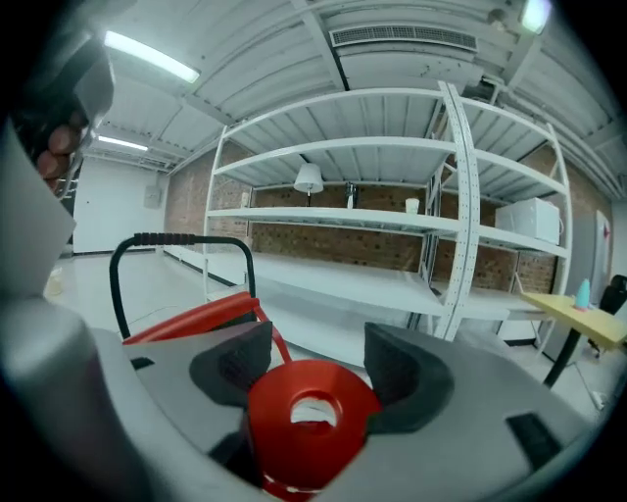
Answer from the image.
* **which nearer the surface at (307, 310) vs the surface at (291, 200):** The surface at (307, 310)
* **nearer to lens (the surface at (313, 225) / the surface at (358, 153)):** The surface at (358, 153)
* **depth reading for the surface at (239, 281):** 7 ft
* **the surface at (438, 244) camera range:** 4 ft
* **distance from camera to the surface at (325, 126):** 4 ft
